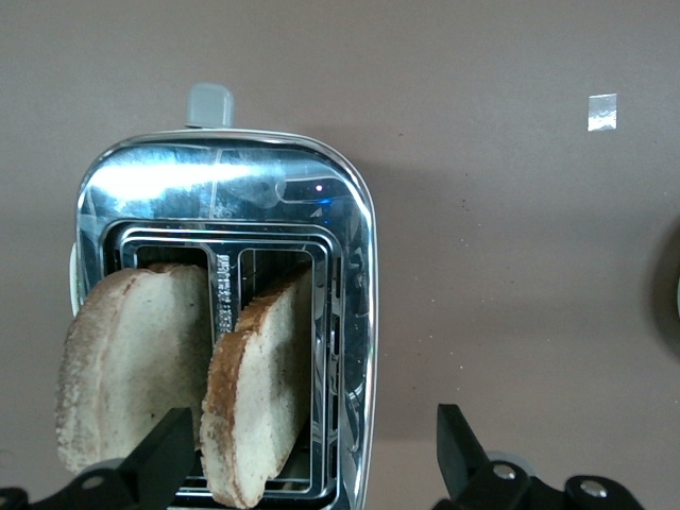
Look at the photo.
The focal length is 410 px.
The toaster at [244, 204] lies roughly ten centimetres from the fingertips.
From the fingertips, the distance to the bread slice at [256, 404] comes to four centimetres.
